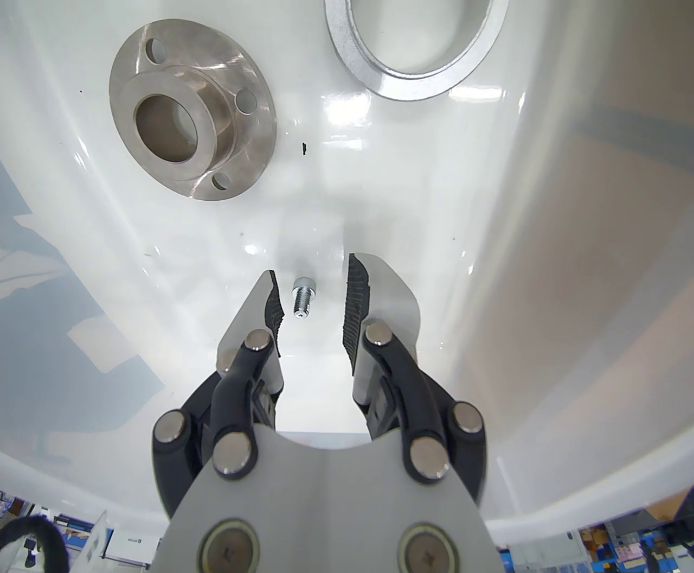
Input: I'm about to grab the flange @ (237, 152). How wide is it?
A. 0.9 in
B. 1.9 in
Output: B
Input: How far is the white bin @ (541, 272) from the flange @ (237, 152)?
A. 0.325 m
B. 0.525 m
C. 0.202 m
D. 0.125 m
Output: D
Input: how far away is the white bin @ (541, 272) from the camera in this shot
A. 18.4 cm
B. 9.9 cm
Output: B
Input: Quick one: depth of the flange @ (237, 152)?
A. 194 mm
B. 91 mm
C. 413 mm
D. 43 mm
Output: B
